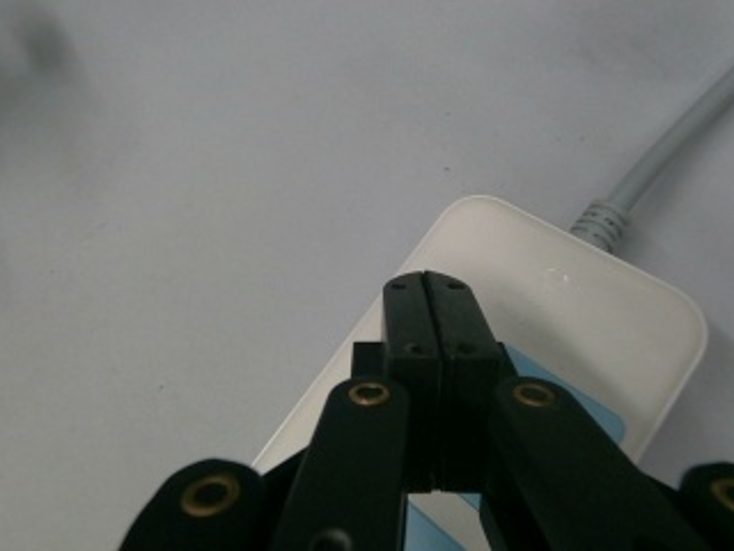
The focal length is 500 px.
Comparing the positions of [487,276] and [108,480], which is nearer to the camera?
[487,276]

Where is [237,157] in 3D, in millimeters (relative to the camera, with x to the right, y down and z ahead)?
(-53, -49, 206)

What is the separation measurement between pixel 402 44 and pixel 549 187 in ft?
0.30

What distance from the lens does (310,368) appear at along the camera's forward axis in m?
0.16

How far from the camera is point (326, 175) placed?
189 millimetres

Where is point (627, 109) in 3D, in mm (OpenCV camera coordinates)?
(86, -55, 163)

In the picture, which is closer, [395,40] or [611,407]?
[611,407]

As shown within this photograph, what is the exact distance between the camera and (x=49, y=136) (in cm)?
24.9

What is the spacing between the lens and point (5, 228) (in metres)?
0.23

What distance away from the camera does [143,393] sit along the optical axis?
177 millimetres

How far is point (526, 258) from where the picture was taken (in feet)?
0.41

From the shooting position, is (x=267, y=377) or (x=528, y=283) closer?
(x=528, y=283)

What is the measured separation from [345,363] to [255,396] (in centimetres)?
6.1

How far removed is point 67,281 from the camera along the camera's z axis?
208mm

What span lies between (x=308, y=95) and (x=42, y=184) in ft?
0.45

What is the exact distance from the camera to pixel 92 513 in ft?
0.54

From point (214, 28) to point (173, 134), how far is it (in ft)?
0.20
